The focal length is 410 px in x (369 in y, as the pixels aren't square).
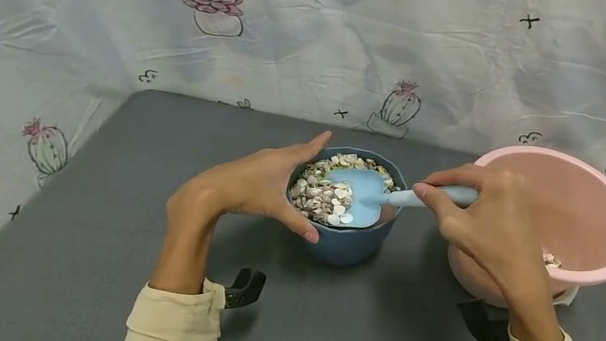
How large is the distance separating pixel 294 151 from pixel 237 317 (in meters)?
0.22

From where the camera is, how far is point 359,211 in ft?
1.43

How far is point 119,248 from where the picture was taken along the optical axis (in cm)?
54.9

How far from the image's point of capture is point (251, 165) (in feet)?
1.37

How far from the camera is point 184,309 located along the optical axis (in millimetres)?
366

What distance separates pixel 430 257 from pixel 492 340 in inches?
8.01

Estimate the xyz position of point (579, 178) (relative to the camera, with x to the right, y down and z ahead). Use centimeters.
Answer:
(32.3, 0.8, 43.7)

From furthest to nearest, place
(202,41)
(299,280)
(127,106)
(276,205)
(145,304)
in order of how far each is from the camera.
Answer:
(127,106), (202,41), (299,280), (276,205), (145,304)

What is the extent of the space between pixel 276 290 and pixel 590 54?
51.9 cm

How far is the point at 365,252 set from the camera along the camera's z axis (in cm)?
52.5

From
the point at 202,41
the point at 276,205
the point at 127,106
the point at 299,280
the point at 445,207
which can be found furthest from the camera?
the point at 127,106

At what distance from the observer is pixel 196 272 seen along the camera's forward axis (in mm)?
388

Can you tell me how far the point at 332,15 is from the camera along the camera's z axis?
1.888 feet

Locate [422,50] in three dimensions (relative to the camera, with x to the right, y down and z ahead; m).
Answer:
(0.166, -0.186, 0.571)

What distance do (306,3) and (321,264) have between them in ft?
1.25

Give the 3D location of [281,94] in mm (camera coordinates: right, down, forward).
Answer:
(-33, -138, 710)

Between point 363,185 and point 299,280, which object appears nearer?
point 363,185

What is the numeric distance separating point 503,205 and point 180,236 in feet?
0.89

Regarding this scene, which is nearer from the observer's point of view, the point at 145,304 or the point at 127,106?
the point at 145,304

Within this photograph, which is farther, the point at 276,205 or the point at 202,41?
the point at 202,41

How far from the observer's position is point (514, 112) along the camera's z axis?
1.943 feet

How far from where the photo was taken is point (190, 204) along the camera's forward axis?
0.38m

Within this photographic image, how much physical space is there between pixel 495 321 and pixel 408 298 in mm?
163
